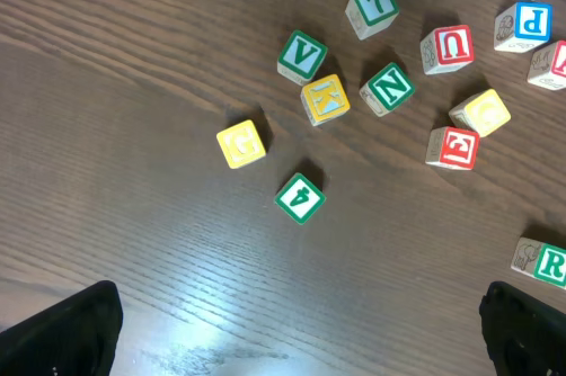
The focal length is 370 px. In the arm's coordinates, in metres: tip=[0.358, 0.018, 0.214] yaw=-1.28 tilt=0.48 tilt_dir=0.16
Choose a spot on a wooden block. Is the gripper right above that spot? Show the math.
Wooden block: at (559, 62)
Spot straight below the gripper: (278, 217)
Error right in the image ~ 0.227 m
Error up in the image ~ 0.132 m
Image right, in the arm's axes = (cos(yaw), sin(yaw)) = (cos(-1.28), sin(-1.28)) = (0.287, -0.958)
Image up, in the arm's axes = (-sin(yaw), cos(yaw)) = (0.958, 0.287)
Move = error right * image right + error up * image up = 0.227 * (0.287, -0.958) + 0.132 * (0.958, 0.287) = (0.192, -0.180) m
New position = tip + move = (0.358, 0.018) + (0.192, -0.180) = (0.550, -0.162) m
Distance to move = sqrt(0.192**2 + (-0.180)**2) = 0.263 m
Lined up (within 0.02 m)? 0.263 >= 0.02, so no
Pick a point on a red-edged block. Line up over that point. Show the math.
Red-edged block: at (451, 152)
Spot straight below the gripper: (278, 217)
Error right in the image ~ 0.137 m
Error up in the image ~ 0.056 m
Image right, in the arm's axes = (cos(yaw), sin(yaw)) = (cos(-1.28), sin(-1.28)) = (0.287, -0.958)
Image up, in the arm's axes = (-sin(yaw), cos(yaw)) = (0.958, 0.287)
Move = error right * image right + error up * image up = 0.137 * (0.287, -0.958) + 0.056 * (0.958, 0.287) = (0.093, -0.115) m
New position = tip + move = (0.358, 0.018) + (0.093, -0.115) = (0.451, -0.097) m
Distance to move = sqrt(0.093**2 + (-0.115)**2) = 0.148 m
Already lined up (within 0.02 m)? 0.148 >= 0.02, so no
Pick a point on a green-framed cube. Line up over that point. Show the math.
Green-framed cube: at (299, 199)
Spot straight below the gripper: (278, 217)
Error right in the image ~ 0.016 m
Error up in the image ~ 0.017 m
Image right, in the arm's axes = (cos(yaw), sin(yaw)) = (cos(-1.28), sin(-1.28)) = (0.287, -0.958)
Image up, in the arm's axes = (-sin(yaw), cos(yaw)) = (0.958, 0.287)
Move = error right * image right + error up * image up = 0.016 * (0.287, -0.958) + 0.017 * (0.958, 0.287) = (0.021, -0.010) m
New position = tip + move = (0.358, 0.018) + (0.021, -0.010) = (0.379, 0.008) m
Distance to move = sqrt(0.021**2 + (-0.010)**2) = 0.023 m
Already lined up (within 0.02 m)? 0.023 >= 0.02, so no
